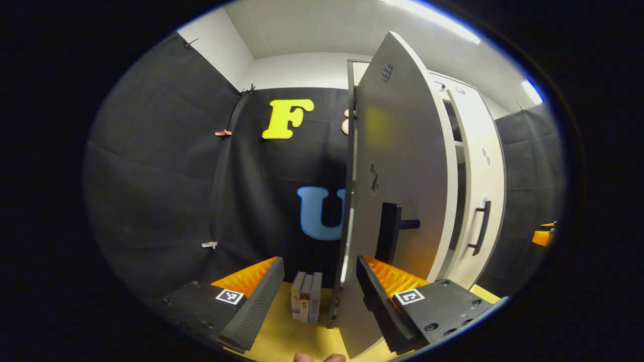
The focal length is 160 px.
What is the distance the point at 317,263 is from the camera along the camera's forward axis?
2.604 ft

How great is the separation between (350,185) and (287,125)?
2.275 feet

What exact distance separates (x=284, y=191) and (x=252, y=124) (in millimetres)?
506

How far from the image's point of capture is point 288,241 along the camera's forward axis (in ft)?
2.635

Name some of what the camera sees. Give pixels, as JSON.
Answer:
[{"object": "wooden table", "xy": [282, 336]}]

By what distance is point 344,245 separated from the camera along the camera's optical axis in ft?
1.132

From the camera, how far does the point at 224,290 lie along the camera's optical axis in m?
0.063

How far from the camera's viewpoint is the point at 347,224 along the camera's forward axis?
35.0 centimetres

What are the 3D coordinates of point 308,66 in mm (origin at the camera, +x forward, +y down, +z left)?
(1000, -1101, 105)

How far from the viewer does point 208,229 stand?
2.253ft

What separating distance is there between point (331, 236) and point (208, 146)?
0.858 m

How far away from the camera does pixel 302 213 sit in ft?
2.686

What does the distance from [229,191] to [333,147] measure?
643mm

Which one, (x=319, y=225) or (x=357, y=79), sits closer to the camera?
(x=357, y=79)

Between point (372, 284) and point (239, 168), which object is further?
point (239, 168)

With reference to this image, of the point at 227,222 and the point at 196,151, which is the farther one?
the point at 227,222

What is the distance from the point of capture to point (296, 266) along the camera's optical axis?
79.2 cm

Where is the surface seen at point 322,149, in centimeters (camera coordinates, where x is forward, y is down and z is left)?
(85.4, -20.8, -0.5)
